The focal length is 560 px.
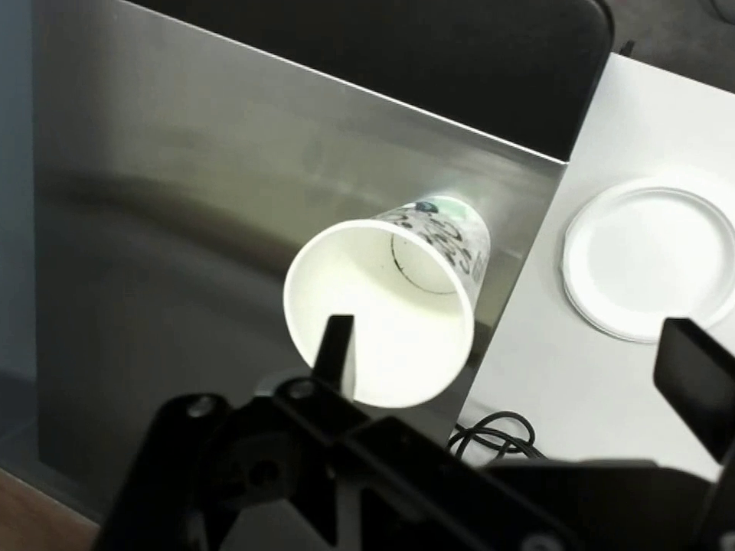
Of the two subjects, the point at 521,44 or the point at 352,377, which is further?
the point at 521,44

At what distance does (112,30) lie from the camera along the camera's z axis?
0.374 m

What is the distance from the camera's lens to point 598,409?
0.813m

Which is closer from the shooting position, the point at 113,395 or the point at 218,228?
the point at 218,228

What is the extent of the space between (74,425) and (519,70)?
1.684 ft

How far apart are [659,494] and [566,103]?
24.0cm

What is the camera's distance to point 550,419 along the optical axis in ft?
2.782

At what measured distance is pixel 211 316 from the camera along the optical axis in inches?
17.06

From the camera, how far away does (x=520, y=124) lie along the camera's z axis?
0.974ft

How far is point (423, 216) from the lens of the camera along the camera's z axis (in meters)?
0.262

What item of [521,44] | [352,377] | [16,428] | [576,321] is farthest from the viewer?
[576,321]

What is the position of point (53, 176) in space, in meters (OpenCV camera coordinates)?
(-0.240, -0.076, 0.445)

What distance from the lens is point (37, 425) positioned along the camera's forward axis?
58.2cm

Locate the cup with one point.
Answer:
(387, 306)

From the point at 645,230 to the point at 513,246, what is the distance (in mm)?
471

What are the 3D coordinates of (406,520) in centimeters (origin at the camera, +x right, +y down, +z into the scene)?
(0.6, 3.6, 8.1)

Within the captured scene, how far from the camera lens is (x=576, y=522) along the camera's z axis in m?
0.081

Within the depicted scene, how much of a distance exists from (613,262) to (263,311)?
20.35 inches
